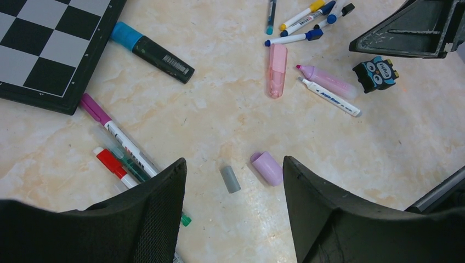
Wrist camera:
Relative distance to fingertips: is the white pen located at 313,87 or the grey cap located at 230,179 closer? The grey cap
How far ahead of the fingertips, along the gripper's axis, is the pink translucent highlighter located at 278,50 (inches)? Approximately 9.0 inches
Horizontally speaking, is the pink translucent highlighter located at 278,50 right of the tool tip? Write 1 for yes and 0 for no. 1
